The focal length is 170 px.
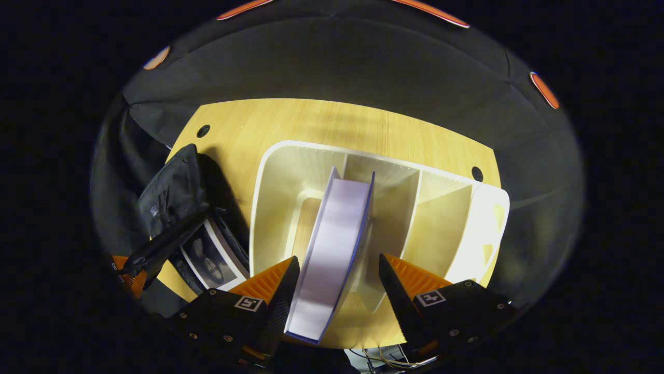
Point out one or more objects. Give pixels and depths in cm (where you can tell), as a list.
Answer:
- bag [174,197]
- thick book [337,234]
- white bookshelf [275,197]: 20.0 cm

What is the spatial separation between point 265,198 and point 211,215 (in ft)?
0.59

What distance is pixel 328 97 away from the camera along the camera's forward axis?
36.6 centimetres

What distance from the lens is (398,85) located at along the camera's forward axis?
10.16 inches

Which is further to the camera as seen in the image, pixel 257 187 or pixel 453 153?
pixel 453 153

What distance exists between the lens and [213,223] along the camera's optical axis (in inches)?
9.96

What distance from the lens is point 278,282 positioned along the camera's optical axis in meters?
0.10

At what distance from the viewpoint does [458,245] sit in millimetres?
163

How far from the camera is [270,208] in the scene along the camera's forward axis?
0.626 ft

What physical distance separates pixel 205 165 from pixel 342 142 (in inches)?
12.79

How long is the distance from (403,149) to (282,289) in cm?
39.2

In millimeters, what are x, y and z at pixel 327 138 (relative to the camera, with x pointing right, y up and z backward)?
(-12, 138, -359)

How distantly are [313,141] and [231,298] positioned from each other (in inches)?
13.87

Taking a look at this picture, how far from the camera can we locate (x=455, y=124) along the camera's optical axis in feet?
1.10

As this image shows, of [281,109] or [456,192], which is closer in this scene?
[456,192]

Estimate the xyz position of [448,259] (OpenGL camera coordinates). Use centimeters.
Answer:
(16.1, -10.5, -17.2)

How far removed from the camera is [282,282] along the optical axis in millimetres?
97

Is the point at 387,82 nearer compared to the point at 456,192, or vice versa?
the point at 456,192
